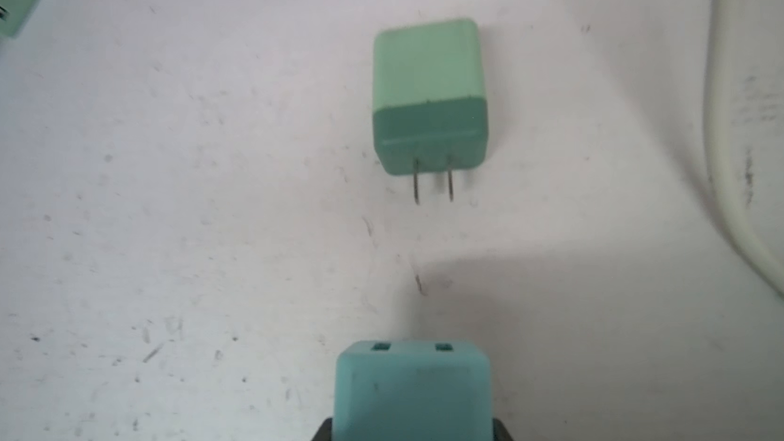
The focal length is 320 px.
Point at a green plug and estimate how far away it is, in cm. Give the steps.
Pixel: (429, 83)
Edge pixels: (372, 113), (487, 107)
Size in the image = √((487 - 372)² + (113 - 107)²) = 115 px
Actual size ≈ 4.0 cm
Depth = focal length · actual size / size in the image = 320 · 4.0 / 115 = 11.1 cm
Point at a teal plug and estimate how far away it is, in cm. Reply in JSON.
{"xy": [412, 391], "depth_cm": 7.9}
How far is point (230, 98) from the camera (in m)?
0.15
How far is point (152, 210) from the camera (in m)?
0.15
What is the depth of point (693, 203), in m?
0.12
